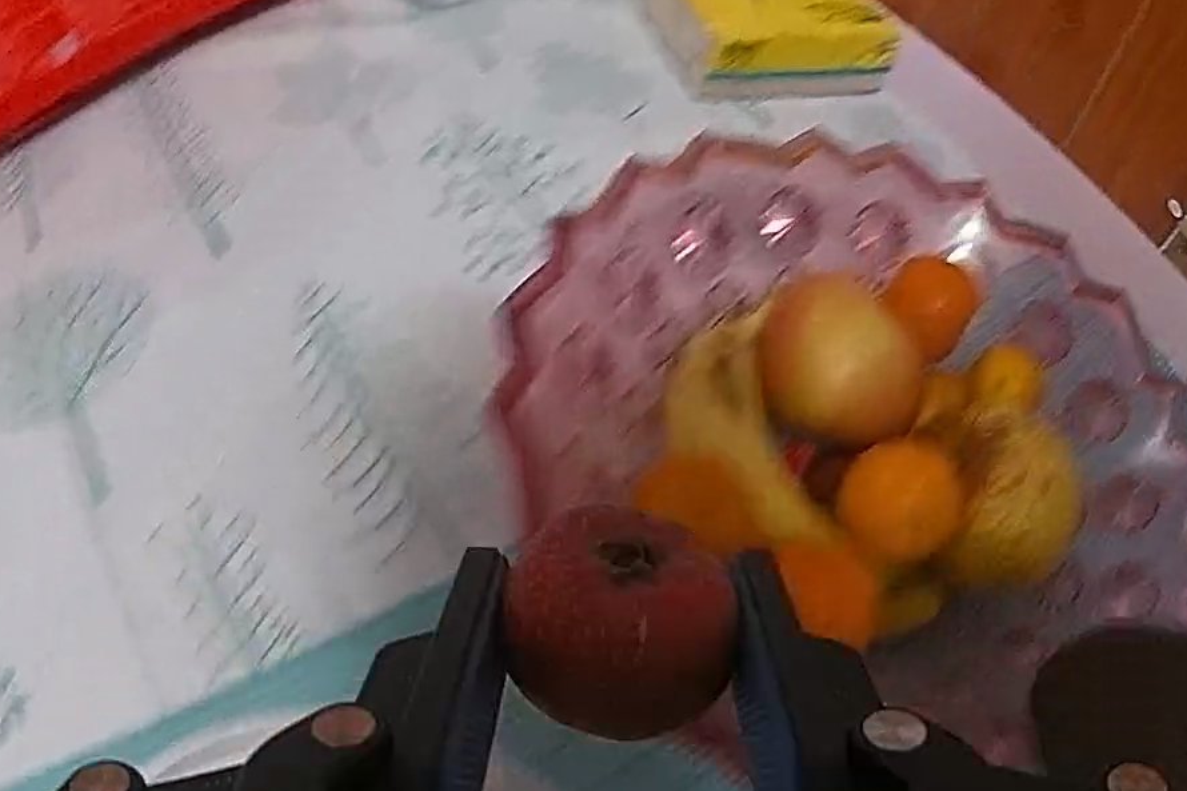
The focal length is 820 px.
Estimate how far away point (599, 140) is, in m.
0.42
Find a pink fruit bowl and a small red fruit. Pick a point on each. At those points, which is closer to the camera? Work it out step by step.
Pink fruit bowl: pixel (651, 239), depth ≈ 30.9 cm
Small red fruit: pixel (622, 622), depth ≈ 10.0 cm
Compare the depths: 10.0 < 30.9
Closer: small red fruit
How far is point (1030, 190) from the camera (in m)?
0.46
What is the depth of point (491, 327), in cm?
33.9
